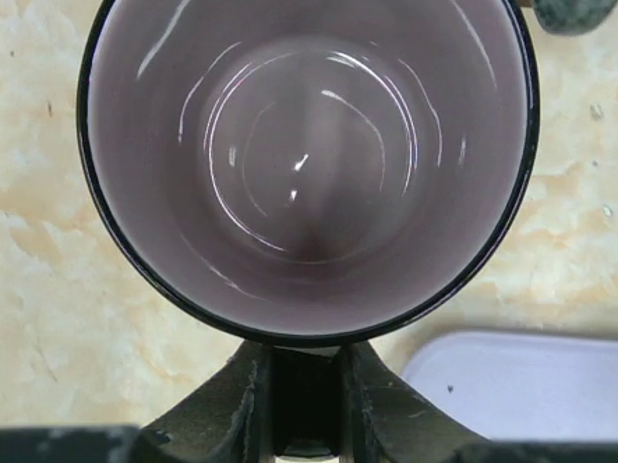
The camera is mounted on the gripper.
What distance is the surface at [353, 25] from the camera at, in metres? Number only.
0.14
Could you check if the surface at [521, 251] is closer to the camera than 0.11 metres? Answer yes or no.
No
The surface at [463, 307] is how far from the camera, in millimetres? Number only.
255
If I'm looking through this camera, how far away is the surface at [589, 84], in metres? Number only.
0.26
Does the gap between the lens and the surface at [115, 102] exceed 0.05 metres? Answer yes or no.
Yes
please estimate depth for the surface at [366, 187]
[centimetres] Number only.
15
